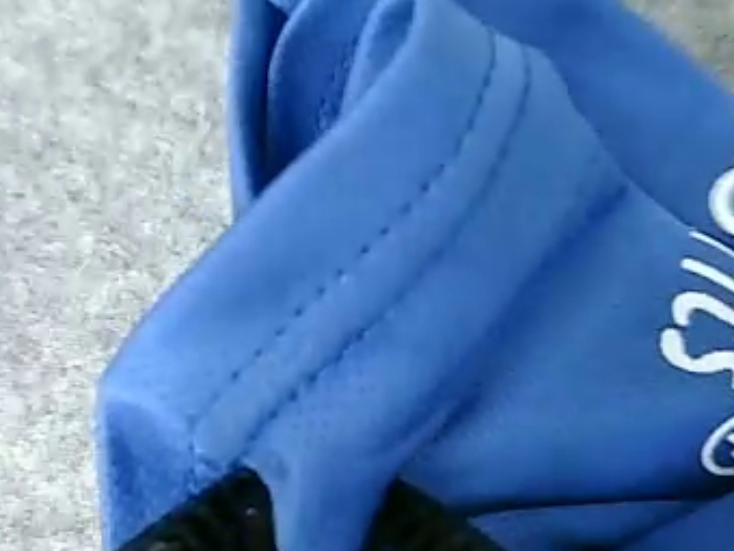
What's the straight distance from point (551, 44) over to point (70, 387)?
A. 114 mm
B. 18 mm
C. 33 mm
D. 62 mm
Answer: A
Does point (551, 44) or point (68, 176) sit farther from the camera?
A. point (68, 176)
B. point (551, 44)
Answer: A
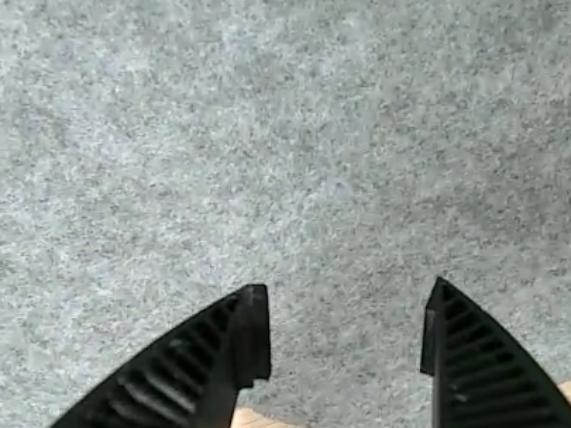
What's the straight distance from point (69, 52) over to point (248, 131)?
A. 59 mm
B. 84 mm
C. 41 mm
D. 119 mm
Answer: A
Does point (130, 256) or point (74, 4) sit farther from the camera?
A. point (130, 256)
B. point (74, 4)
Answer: A
